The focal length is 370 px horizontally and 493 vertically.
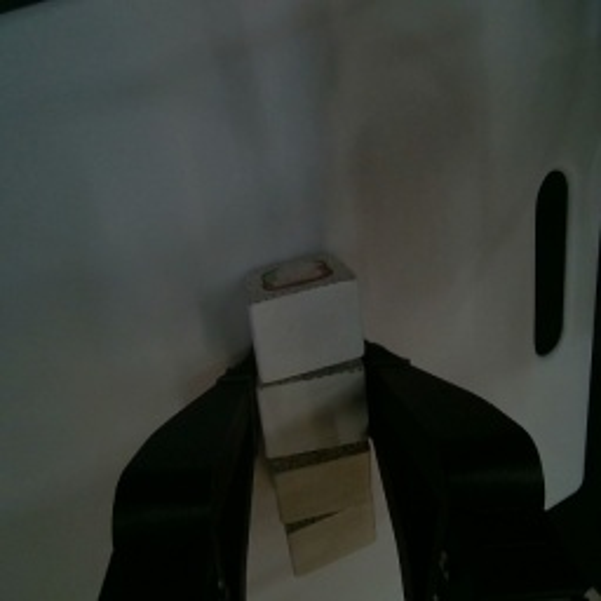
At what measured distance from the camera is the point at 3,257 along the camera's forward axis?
0.118 metres

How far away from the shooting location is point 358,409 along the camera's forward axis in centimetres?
12.1

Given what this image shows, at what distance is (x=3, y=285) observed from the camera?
120 mm

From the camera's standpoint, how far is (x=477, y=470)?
0.072 metres

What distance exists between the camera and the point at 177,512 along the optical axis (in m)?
0.069

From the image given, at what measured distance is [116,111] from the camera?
114 millimetres

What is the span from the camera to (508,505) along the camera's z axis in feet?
0.235

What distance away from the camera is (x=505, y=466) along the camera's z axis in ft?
0.236
